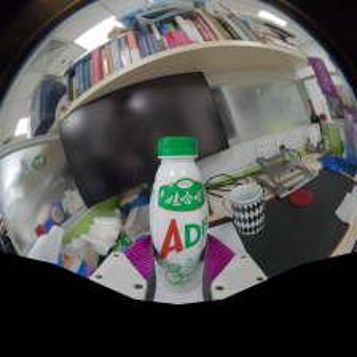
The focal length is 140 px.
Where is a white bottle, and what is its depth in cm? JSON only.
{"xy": [179, 223], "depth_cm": 9.8}
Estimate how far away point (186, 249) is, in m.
0.101
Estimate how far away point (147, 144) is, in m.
0.409
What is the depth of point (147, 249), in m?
0.106
